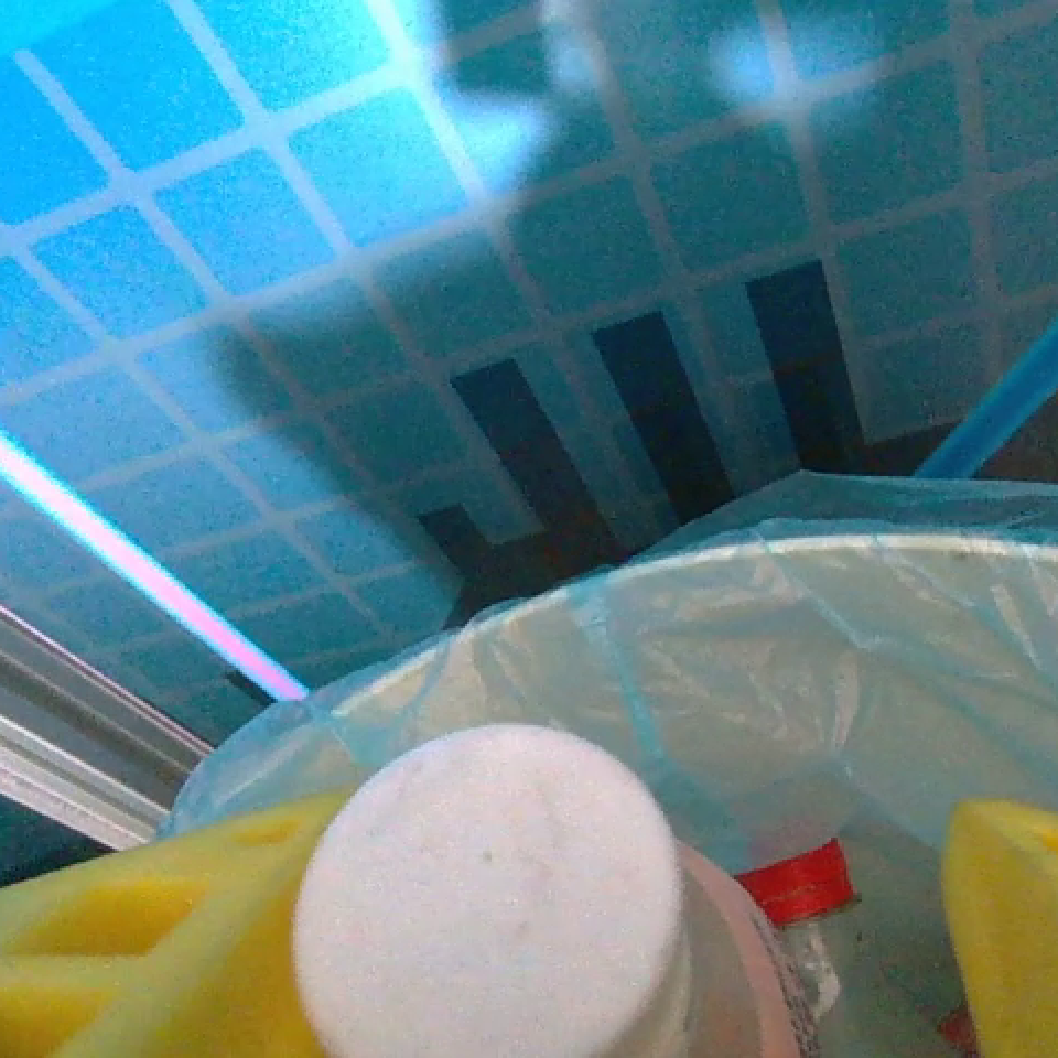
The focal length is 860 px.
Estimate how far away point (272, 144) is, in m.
0.193
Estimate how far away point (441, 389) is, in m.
0.244
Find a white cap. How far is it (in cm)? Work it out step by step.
Pixel: (490, 893)
Endpoints: (300, 891), (682, 891)
Size in the image = 682 - 300 = 382 px
True size ≈ 3.0 cm
Depth = focal length × true size / size in the image = 860 × 3.0 / 382 = 6.8 cm
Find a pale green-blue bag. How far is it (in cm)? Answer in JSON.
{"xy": [871, 640], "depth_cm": 14.0}
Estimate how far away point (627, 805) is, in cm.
6.9
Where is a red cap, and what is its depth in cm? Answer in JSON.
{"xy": [794, 882], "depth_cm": 19.0}
